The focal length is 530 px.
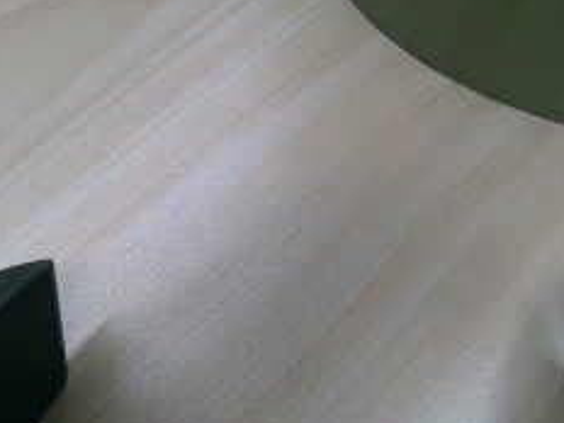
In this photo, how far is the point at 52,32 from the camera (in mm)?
139

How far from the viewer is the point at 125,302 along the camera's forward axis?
0.335 feet

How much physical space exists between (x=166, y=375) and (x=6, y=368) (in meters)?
0.033

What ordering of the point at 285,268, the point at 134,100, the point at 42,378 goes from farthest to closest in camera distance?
the point at 134,100 > the point at 285,268 > the point at 42,378

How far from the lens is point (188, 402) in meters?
0.093

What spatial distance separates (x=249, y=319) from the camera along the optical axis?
101 millimetres

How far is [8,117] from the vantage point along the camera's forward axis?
12.5cm

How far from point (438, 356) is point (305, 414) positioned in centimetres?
2.7

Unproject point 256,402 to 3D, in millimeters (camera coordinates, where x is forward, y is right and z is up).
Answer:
(93, -5, -34)

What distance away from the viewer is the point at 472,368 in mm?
97

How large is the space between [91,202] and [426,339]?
7.5 centimetres

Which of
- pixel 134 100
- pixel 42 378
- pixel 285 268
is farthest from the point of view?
pixel 134 100

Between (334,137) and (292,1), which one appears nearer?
(334,137)

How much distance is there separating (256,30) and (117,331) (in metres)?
0.085

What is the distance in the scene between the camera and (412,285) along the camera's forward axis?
0.105 meters

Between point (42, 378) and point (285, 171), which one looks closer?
point (42, 378)

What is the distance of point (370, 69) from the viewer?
13.4cm

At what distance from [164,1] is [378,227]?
0.284 feet

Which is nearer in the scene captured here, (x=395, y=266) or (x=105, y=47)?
(x=395, y=266)

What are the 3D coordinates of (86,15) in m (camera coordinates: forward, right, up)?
(0.142, -0.052, 0.052)

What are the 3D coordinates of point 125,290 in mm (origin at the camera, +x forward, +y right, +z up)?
(103, -31, -16)

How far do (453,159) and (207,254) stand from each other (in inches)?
2.32

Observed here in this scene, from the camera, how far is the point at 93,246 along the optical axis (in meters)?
0.108
